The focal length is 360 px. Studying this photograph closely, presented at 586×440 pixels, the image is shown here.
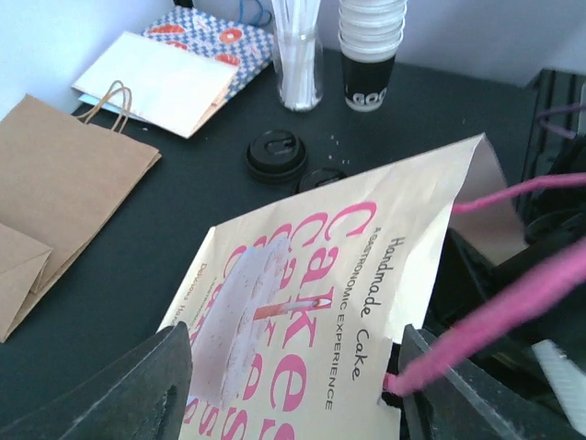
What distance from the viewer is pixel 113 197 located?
19.68 inches

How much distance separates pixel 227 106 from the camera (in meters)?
0.604

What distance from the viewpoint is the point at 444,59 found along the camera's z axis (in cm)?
65.9

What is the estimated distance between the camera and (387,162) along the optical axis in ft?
1.674

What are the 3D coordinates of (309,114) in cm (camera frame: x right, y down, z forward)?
(2.7, -16.8, 57.8)

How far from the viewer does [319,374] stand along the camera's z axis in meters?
0.158

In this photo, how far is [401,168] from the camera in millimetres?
210

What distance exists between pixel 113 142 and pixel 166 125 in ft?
0.266

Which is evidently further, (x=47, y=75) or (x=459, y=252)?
(x=47, y=75)

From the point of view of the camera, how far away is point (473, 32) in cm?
60.6

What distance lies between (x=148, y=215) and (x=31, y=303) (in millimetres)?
167

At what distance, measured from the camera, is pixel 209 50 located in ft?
2.160

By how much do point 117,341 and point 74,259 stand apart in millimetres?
134

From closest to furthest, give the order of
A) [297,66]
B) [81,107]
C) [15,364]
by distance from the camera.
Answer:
1. [15,364]
2. [297,66]
3. [81,107]

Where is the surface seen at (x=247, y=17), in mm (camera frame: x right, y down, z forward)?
(-95, -424, 756)

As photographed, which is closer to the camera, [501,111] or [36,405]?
[36,405]

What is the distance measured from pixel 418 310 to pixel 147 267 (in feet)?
1.246

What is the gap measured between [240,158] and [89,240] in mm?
232

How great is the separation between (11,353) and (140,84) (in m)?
0.435

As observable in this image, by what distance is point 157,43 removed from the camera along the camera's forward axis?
25.40 inches

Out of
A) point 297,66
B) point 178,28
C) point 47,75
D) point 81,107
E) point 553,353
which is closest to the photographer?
point 553,353

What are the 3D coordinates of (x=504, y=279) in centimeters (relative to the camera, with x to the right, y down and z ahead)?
(9.6, 2.7, 16.2)

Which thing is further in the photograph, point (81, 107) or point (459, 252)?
point (81, 107)
